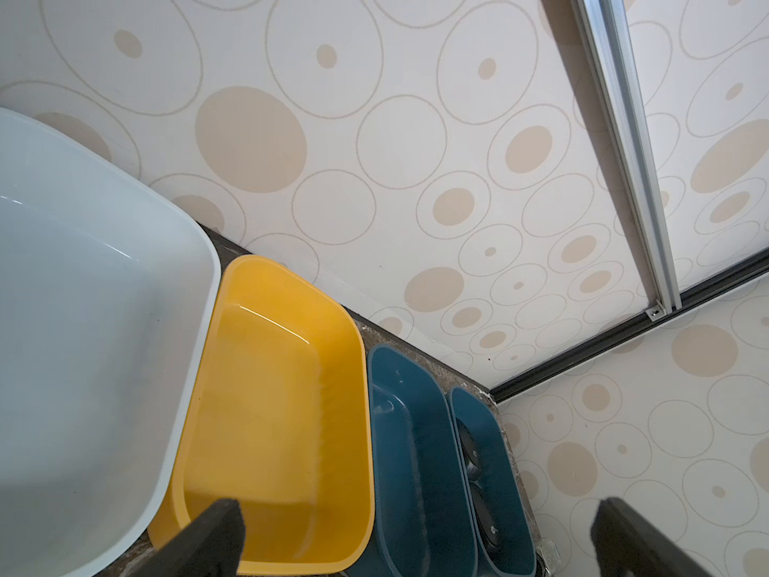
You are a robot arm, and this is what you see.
Q1. From which side should air be blown at the white tub at (x=65, y=271) to move it away from the photo's middle, left or right?
A1. Right

Q2. Which direction, left or right, would you tug the white tub at (x=65, y=271) to get it nearer the middle of the image?
A2. Right

